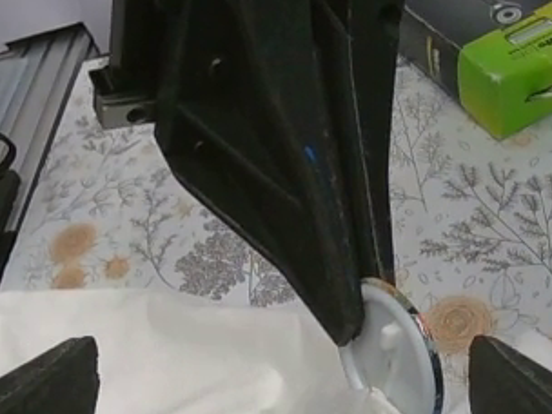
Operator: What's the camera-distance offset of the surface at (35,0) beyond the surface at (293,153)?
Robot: around 59.4 centimetres
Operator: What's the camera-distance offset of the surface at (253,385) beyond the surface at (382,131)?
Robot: around 22.7 centimetres
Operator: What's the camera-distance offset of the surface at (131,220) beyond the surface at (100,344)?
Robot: around 8.3 centimetres
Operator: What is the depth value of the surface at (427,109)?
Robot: around 54.2 centimetres
